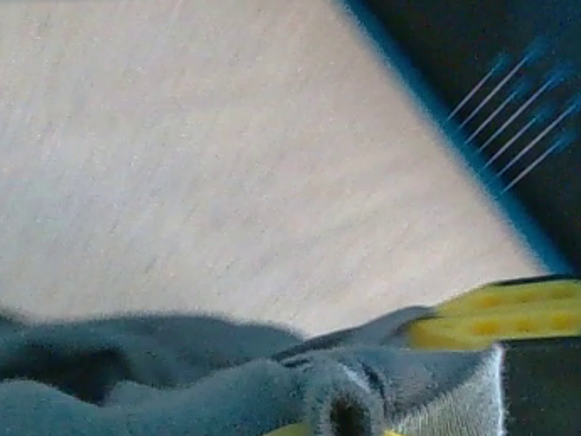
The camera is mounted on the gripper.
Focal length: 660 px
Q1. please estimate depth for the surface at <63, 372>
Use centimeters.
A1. 30.5 cm

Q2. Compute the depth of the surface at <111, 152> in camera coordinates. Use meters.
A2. 0.531 m

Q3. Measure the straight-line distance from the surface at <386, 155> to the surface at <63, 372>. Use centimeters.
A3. 44.7 cm

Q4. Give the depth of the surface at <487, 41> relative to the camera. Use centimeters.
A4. 71.9 cm

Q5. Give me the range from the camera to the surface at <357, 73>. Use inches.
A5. 29.2 in

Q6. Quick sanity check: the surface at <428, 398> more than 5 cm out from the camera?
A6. yep

